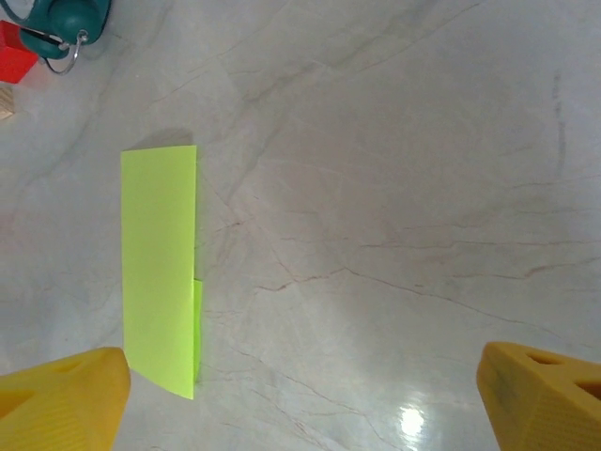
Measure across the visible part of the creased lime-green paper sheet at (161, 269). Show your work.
True size ≈ 19.7 cm
Endpoints: (159, 148), (164, 388)
Size in the image = √((164 - 159)² + (388 - 148)²) = 240 px
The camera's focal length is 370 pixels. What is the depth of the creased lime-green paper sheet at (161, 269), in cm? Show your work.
Depth = focal length · true size / size in the image = 370 · 19.7 / 240 = 30.4 cm
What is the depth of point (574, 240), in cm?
15.9
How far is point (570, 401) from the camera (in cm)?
6.3
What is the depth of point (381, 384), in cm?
20.8
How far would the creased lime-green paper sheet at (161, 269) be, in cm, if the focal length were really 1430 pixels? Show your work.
Depth = focal length · true size / size in the image = 1430 · 19.7 / 240 = 117.4 cm
